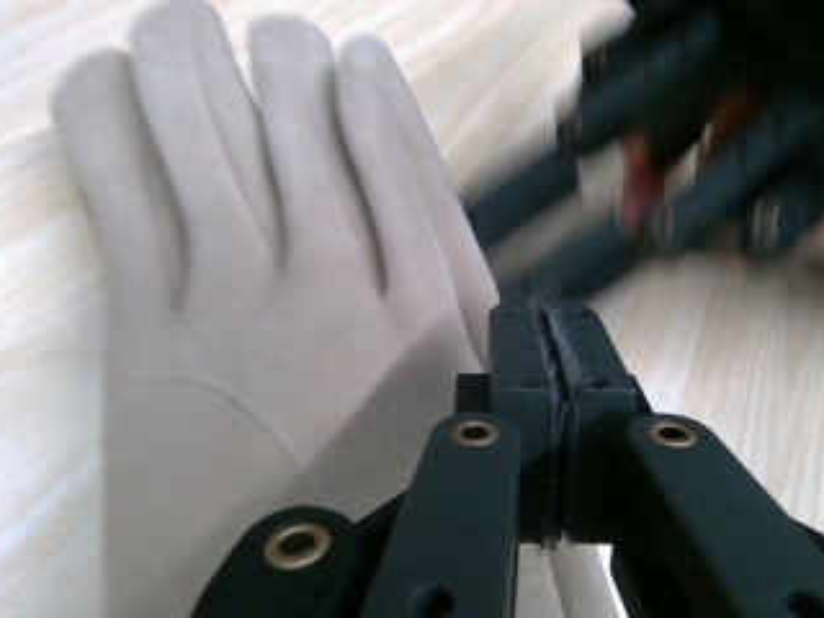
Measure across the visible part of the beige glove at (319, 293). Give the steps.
Real size ≈ 8.6 cm
Edge pixels: (110, 316), (487, 275)
Apparent size = √((487 - 110)² + (316 - 275)²) = 379 px
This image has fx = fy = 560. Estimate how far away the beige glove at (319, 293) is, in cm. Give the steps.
Distance = focal length · real size / apparent size = 560 · 8.6 / 379 = 12.7 cm
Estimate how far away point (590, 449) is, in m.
0.079
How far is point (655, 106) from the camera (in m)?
0.161
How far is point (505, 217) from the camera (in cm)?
15.9
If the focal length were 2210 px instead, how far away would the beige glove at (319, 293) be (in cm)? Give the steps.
Distance = focal length · real size / apparent size = 2210 · 8.6 / 379 = 50.1 cm
